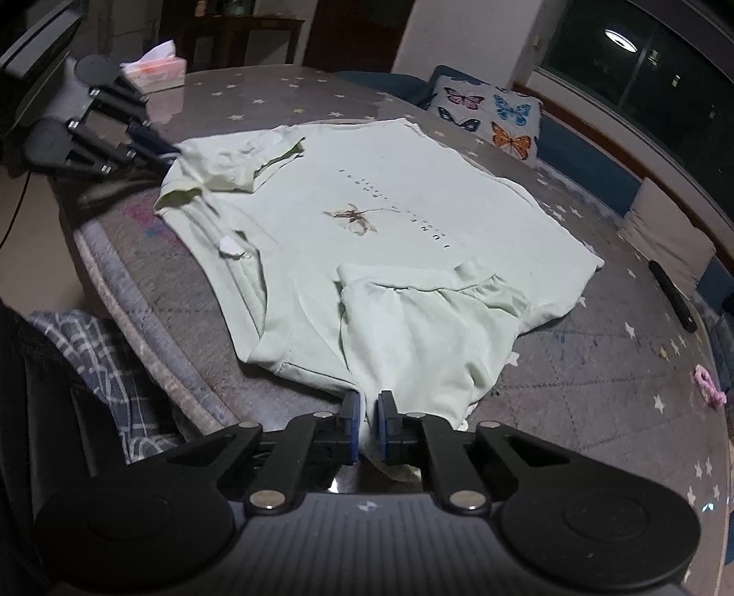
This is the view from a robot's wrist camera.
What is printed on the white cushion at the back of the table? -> Colourful butterflies
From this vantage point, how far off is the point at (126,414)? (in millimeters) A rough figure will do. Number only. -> 220
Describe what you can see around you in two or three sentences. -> A pale T-shirt is spread out on a grey table, with parts of it folded over, and my black gripper is at its near edge. Another black gripper is at the left, close to the shirt and a tissue box. Behind the table there is blue seating with cushions, below a dark window.
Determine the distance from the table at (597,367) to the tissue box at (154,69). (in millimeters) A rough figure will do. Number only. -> 775
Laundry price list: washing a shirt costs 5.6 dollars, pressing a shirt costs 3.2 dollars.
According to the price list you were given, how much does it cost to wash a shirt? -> 5.6 dollars
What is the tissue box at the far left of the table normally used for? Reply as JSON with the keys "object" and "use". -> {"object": "tissue box", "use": "holding and dispensing paper tissues"}
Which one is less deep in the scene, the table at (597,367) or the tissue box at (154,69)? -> table
